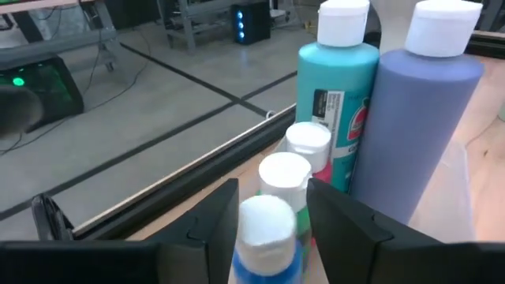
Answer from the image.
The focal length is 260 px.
Input: Sweeping a ruler's edge top-to-bottom across the picture, which object does it meet first, the lilac-blue bottle at pixel x=428, y=76 or the white cap at pixel x=444, y=19?
Output: The white cap
Input: Holding the lilac-blue bottle at pixel x=428, y=76 still, which way must the gripper be shifted, right or left as the camera sees it, to end up at the lilac-blue bottle at pixel x=428, y=76?
Output: Right
Input: Relative to the lilac-blue bottle at pixel x=428, y=76, does the gripper go away from or toward it when sliding slightly left in the camera's view?
Output: Away from
Input: If the blue bottle at pixel x=337, y=60 were knocked directly away from the white cap at pixel x=444, y=19, would it slide toward the right or left edge of the picture?
Output: Left
Input: After turning the printed photo 360 degrees, which side of the blue bottle at pixel x=337, y=60 is the white cap at pixel x=444, y=19 on, left or right?
Output: Right
